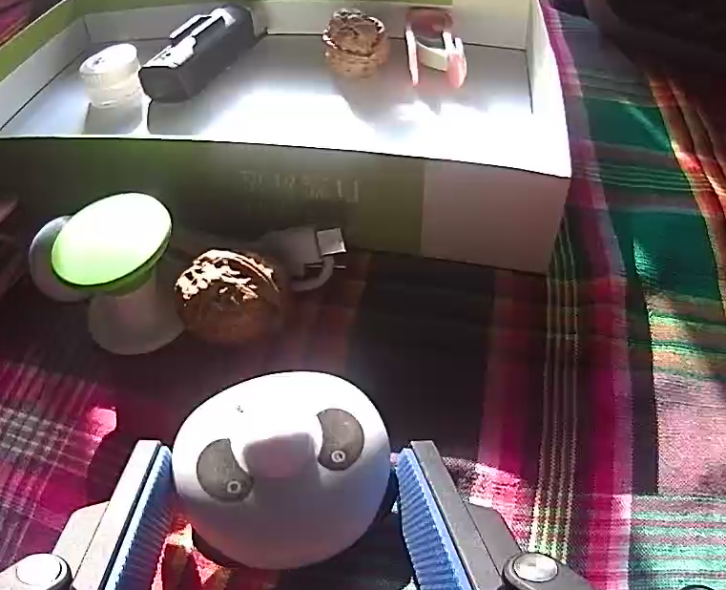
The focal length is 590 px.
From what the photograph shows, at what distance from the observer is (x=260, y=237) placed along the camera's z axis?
0.174 m

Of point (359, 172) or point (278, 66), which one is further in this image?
point (278, 66)

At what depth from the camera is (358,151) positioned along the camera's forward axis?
0.473 feet

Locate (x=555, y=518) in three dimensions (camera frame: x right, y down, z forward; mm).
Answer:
(44, 49, 120)

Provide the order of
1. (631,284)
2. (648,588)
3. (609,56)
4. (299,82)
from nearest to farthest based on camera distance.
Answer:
(648,588)
(631,284)
(299,82)
(609,56)

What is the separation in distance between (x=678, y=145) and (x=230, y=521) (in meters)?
0.213

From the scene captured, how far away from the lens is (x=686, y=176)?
196 millimetres

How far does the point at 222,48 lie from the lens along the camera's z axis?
0.241 m

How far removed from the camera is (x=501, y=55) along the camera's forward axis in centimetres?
24.9

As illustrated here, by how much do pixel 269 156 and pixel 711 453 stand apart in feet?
0.453

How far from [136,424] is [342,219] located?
0.257ft

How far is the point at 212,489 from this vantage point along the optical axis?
0.347 ft

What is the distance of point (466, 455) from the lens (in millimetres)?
130

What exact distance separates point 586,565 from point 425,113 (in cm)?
16.8

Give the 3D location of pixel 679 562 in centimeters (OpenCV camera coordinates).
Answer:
(7.4, 5.9, 10.9)

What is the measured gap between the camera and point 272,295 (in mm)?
139

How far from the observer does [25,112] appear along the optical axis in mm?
242

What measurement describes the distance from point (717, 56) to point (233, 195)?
0.245m

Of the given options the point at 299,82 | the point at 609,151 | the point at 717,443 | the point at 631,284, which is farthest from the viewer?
the point at 299,82

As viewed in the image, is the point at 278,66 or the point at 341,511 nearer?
the point at 341,511

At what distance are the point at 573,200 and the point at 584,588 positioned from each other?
139mm

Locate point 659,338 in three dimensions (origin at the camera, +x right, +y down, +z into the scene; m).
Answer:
(0.084, 0.011, 0.150)
